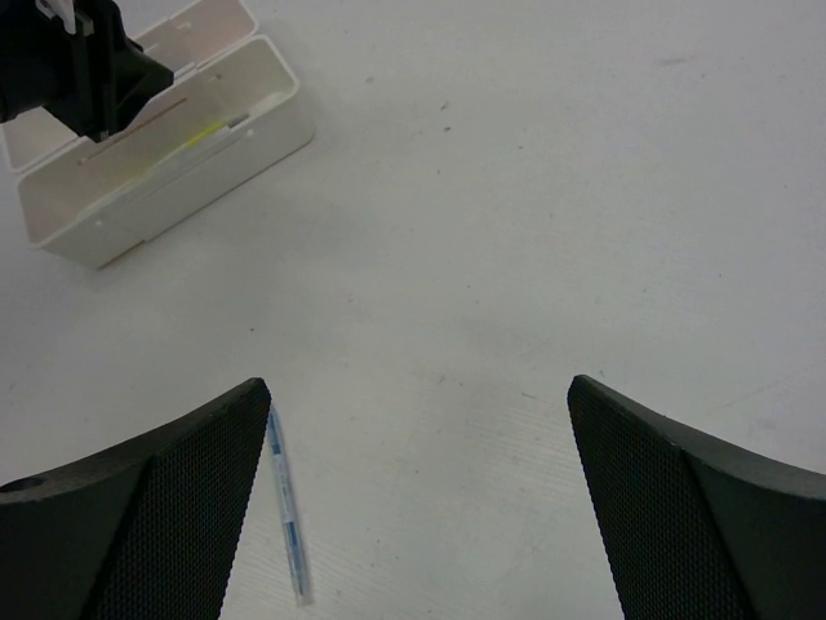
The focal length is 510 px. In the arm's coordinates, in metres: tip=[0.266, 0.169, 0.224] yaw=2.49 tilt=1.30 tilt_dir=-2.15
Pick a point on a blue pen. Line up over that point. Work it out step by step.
Blue pen: pixel (300, 575)
Spot straight below the gripper: (493, 469)
Error right in the image ≈ -0.132 m
Error up in the image ≈ -0.067 m
Image right, in the arm's axes = (cos(yaw), sin(yaw)) = (cos(2.49), sin(2.49)) = (-0.795, 0.606)
Image up, in the arm's axes = (-sin(yaw), cos(yaw)) = (-0.606, -0.795)
Move = error right × image right + error up × image up = -0.132 × (-0.795, 0.606) + (-0.067) × (-0.606, -0.795) = (0.146, -0.027) m
Goal = tip + move = (0.266, 0.169) + (0.146, -0.027) = (0.412, 0.142) m
Length of the move = √(0.146² + (-0.027)²) = 0.148 m
Lined up already (within 0.02 m)? 0.148 ≥ 0.02, so no
